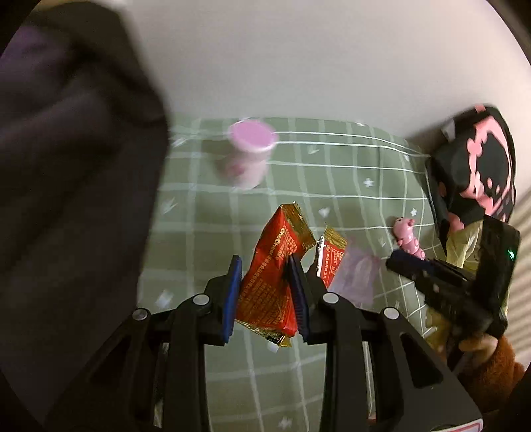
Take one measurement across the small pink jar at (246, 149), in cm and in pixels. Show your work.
Real size ~ 8.2 cm
Endpoints: (234, 185), (258, 120)
Size in the image = sqrt((258 - 234)**2 + (185 - 120)**2) = 69 px
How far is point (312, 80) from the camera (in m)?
0.230
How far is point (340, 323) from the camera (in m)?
0.062
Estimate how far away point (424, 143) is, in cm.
31.8
